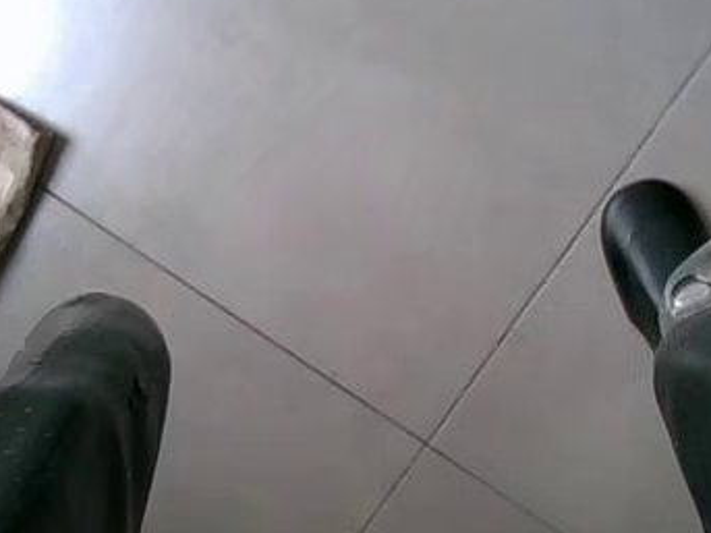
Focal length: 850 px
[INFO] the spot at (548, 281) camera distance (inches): 24.5
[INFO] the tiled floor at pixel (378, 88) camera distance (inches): 24.3
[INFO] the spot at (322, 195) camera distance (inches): 25.1
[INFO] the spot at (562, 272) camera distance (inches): 24.4
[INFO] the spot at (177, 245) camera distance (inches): 26.1
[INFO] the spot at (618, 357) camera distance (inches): 24.5
